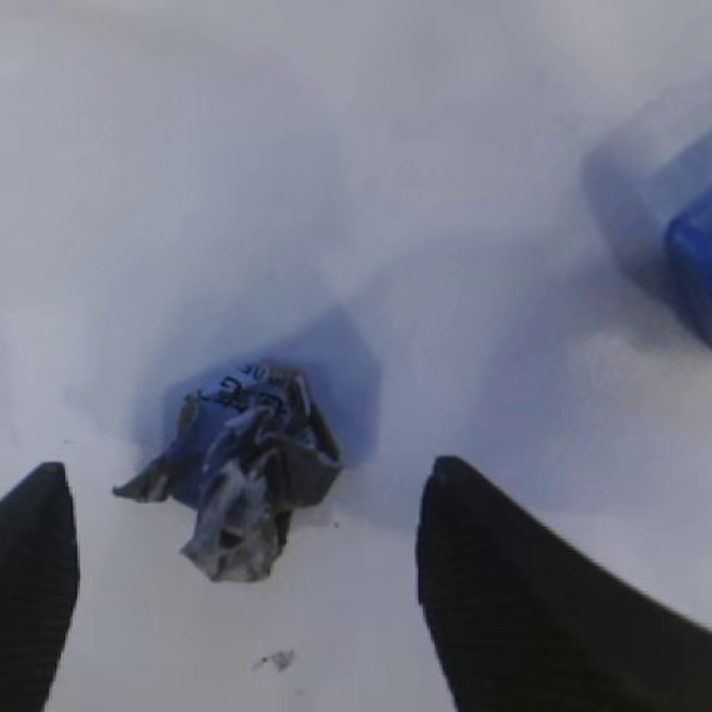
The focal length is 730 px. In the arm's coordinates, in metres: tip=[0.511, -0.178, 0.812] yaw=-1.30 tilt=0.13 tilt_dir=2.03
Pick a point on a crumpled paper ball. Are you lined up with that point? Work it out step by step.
Crumpled paper ball: pixel (244, 467)
Spot straight below the gripper: (242, 480)
Gap right in the picture ≈ 0.001 m
Gap up in the picture ≈ 0.007 m
Picture right, in the arm's axes = (cos(yaw), sin(yaw)) = (cos(-1.30), sin(-1.30)) = (0.267, -0.964)
Picture up, in the arm's axes = (-sin(yaw), cos(yaw)) = (0.964, 0.267)
Move = gap right × picture right + gap up × picture up = 0.001 × (0.267, -0.964) + 0.007 × (0.964, 0.267) = (0.007, 0.001) m
Target = tip + move = (0.511, -0.178) + (0.007, 0.001) = (0.518, -0.177) m
Distance to move = √(0.007² + 0.001²) = 0.007 m
Lined up (within 0.02 m)? 0.007 < 0.02, so yes
